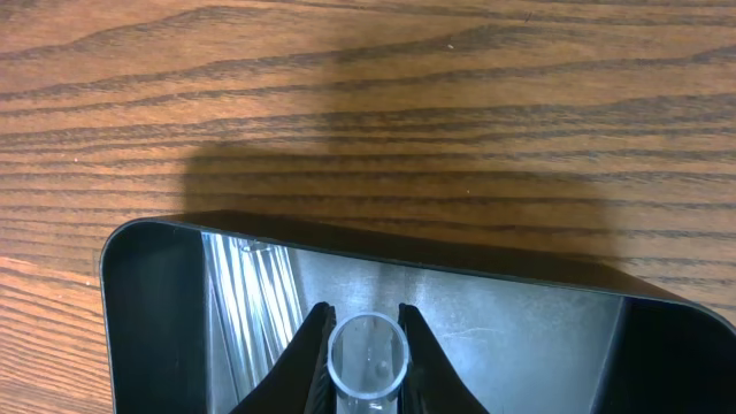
* **measured depth of the black tray at column 145, row 311:** 13.9 cm
* **the spot at pixel column 260, row 198 camera distance:** 15.3 cm
* **the stored tubes at column 248, row 300 distance from viewpoint:** 16.3 cm
* **the spot at pixel column 66, row 329 depth value:** 19.1 cm
* **the black tray at column 145, row 311 to the stored tubes at column 248, row 300 straight line:** 3.9 cm
* **the spot at pixel column 452, row 156 camera distance:** 13.6 cm
